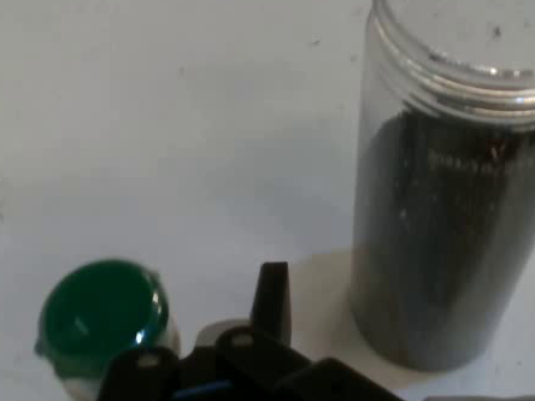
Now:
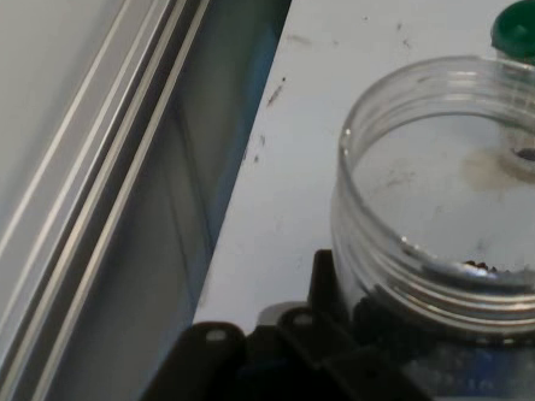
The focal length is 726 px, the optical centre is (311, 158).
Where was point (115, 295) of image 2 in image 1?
out of view
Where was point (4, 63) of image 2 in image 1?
out of view
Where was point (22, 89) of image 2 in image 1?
out of view
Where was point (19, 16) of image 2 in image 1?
out of view
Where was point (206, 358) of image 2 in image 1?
on the gripper
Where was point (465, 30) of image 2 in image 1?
[81, 196]
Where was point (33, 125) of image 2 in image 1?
out of view
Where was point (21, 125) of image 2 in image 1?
out of view
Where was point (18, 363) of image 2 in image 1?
out of view
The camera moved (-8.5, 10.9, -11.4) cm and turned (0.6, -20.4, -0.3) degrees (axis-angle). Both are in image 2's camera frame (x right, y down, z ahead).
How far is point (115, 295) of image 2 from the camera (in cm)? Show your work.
In image 1: out of view, so can't triangulate
Depth ≈ 68.5 cm
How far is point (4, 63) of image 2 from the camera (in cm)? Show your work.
In image 1: out of view, so can't triangulate
Depth ≈ 57.9 cm
